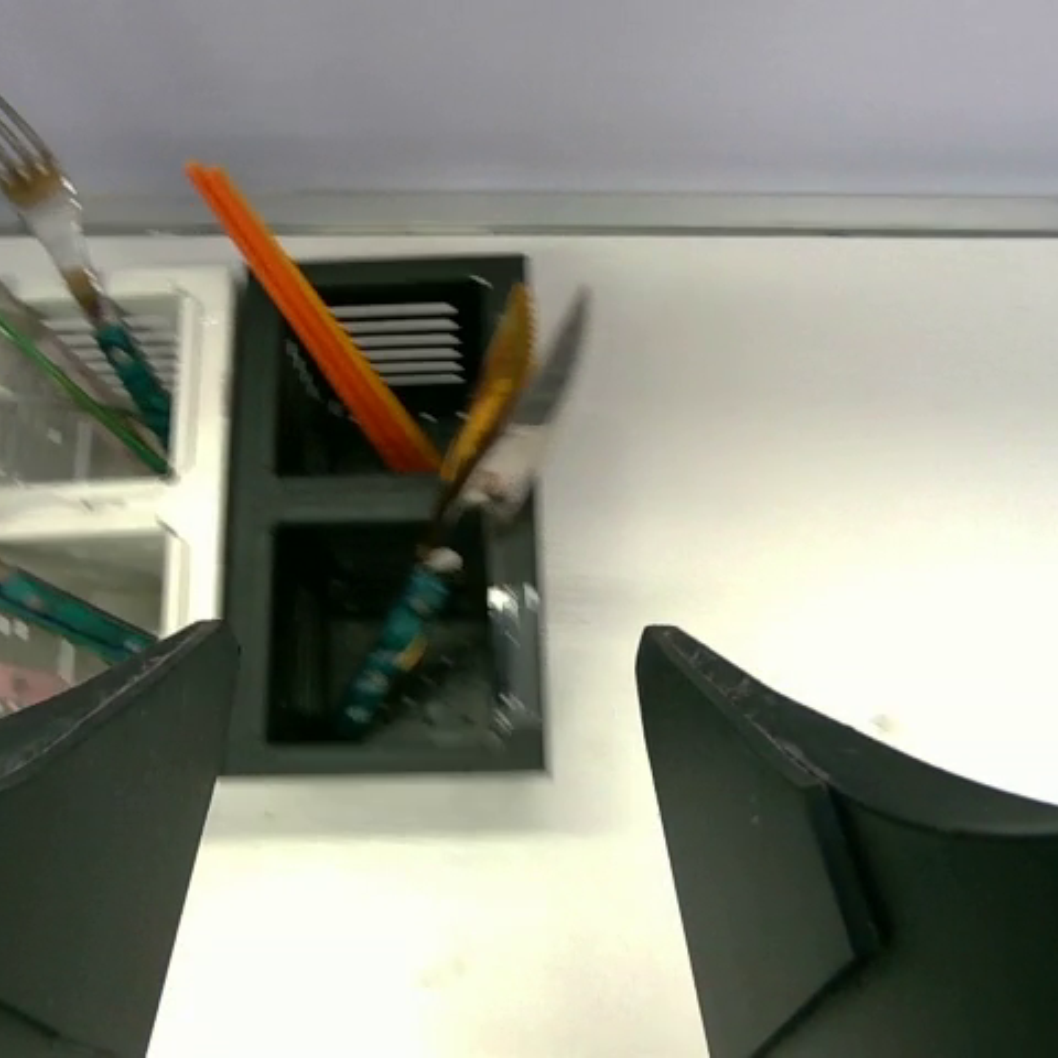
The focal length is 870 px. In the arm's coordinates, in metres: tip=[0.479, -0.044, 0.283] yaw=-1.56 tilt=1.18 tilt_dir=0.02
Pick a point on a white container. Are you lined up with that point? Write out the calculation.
White container: at (203, 397)
Spot straight below the gripper: (463, 747)
Offset right in the image ≈ -0.091 m
Offset up in the image ≈ 0.112 m
Image right, in the arm's axes = (cos(yaw), sin(yaw)) = (cos(-1.56), sin(-1.56)) = (0.011, -1.000)
Image up, in the arm's axes = (-sin(yaw), cos(yaw)) = (1.000, 0.011)
Move = offset right * image right + offset up * image up = -0.091 * (0.011, -1.000) + 0.112 * (1.000, 0.011) = (0.111, 0.092) m
New position = tip + move = (0.479, -0.044) + (0.111, 0.092) = (0.590, 0.048) m
Distance to move = sqrt(0.111^2 + 0.092^2) = 0.144 m
Lined up (within 0.02 m)? 0.144 >= 0.02, so no
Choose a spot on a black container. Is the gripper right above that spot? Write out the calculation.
Black container: at (252, 549)
Spot straight below the gripper: (463, 747)
Offset right in the image ≈ -0.069 m
Offset up in the image ≈ 0.056 m
Image right, in the arm's axes = (cos(yaw), sin(yaw)) = (cos(-1.56), sin(-1.56)) = (0.011, -1.000)
Image up, in the arm's axes = (-sin(yaw), cos(yaw)) = (1.000, 0.011)
Move = offset right * image right + offset up * image up = -0.069 * (0.011, -1.000) + 0.056 * (1.000, 0.011) = (0.055, 0.070) m
New position = tip + move = (0.479, -0.044) + (0.055, 0.070) = (0.534, 0.026) m
Distance to move = sqrt(0.055^2 + 0.070^2) = 0.089 m
Lined up (within 0.02 m)? 0.089 >= 0.02, so no
